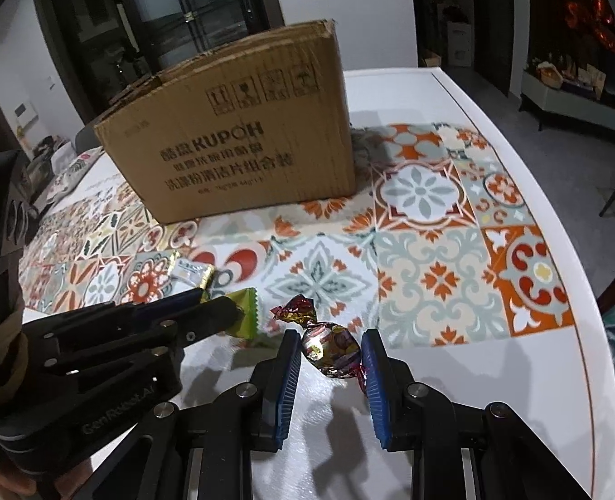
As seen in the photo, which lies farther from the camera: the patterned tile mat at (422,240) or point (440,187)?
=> point (440,187)
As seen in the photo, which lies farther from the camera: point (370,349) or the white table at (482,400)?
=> white table at (482,400)
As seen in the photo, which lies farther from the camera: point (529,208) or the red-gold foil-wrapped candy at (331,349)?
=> point (529,208)
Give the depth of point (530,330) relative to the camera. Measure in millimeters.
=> 141
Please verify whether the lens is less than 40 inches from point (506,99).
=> Nope
